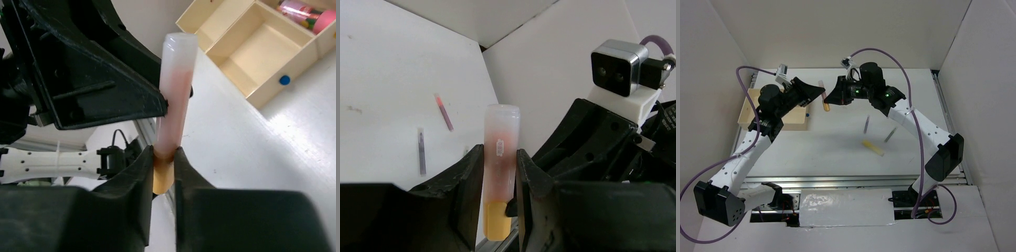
How far must the end effector move forward until its tips are level with the fat pink highlighter seen at column 301, row 9?
Answer: 33.9 cm.
To center the gripper on the fat pink highlighter seen at column 301, row 9, go left or right?
Answer: Right, no doubt.
